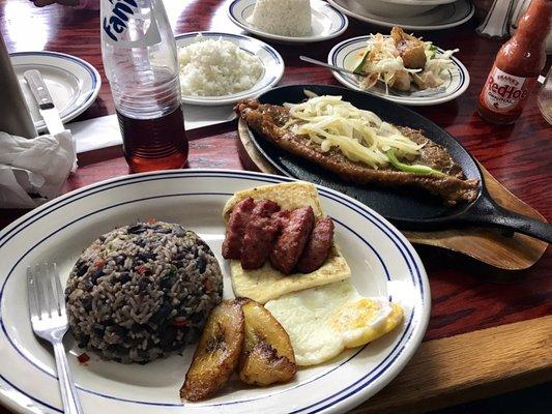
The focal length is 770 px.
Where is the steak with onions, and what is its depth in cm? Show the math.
Pixel: (358, 170)
Edges: (238, 114), (476, 190)
Size in pixels = √((476 - 238)² + (190 - 114)²) = 250 px
Actual size ≈ 23.0 cm
Distance from the camera = focal length · actual size / size in pixels = 770 · 23.0 / 250 = 70.8 cm
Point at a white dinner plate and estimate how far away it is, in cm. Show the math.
Pixel: (410, 97)
Edges: (327, 60), (463, 92)
Size in pixels = √((463 - 327)² + (92 - 60)²) = 140 px
Actual size ≈ 15.1 cm
Distance from the camera = focal length · actual size / size in pixels = 770 · 15.1 / 140 = 83.0 cm
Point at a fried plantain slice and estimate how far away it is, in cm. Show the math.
Pixel: (215, 352)
Edges: (193, 401), (237, 301)
Size in pixels = √((237 - 193)² + (401 - 301)²) = 109 px
Actual size ≈ 7.6 cm
Distance from the camera = focal length · actual size / size in pixels = 770 · 7.6 / 109 = 53.7 cm
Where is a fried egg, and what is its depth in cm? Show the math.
Pixel: (332, 320)
Edges: (281, 323), (402, 315)
Size in pixels = √((402 - 281)² + (323 - 315)²) = 121 px
Actual size ≈ 8.8 cm
Distance from the camera = focal length · actual size / size in pixels = 770 · 8.8 / 121 = 56.0 cm
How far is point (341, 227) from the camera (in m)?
0.622
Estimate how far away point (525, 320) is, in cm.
60.2
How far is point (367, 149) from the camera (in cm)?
71.6
